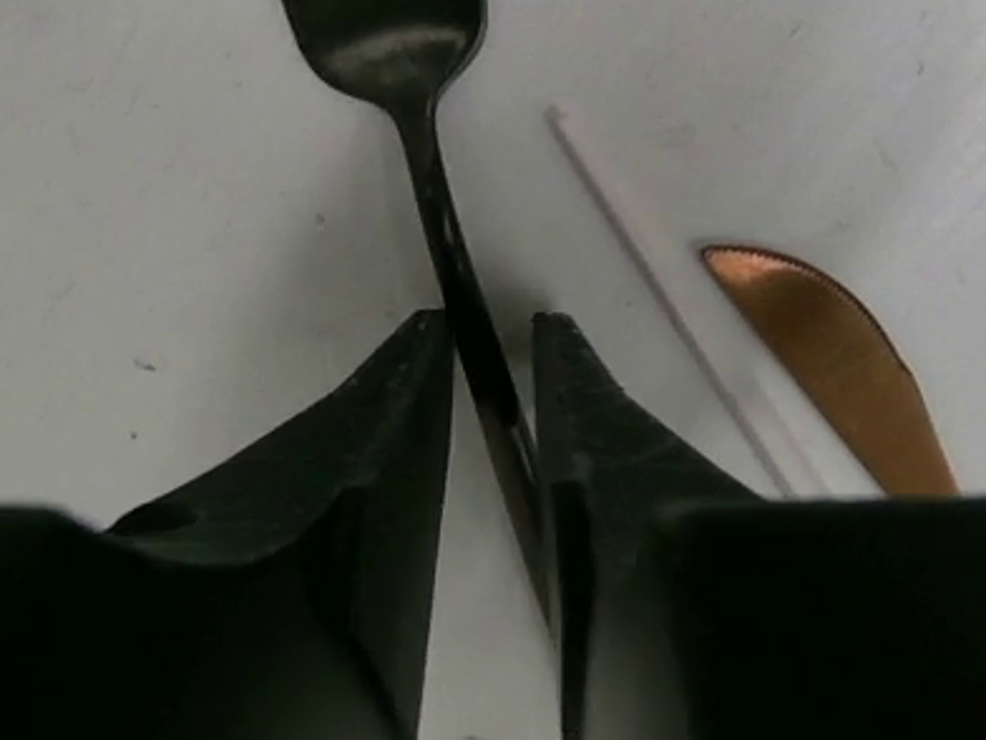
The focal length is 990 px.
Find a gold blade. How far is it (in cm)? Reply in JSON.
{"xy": [813, 325], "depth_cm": 14.8}
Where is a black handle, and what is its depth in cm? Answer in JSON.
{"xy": [511, 451], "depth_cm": 15.7}
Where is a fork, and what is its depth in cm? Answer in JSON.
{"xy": [391, 33], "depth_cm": 13.1}
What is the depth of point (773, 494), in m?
0.16
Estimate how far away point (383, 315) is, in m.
0.15
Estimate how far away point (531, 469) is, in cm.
15.9
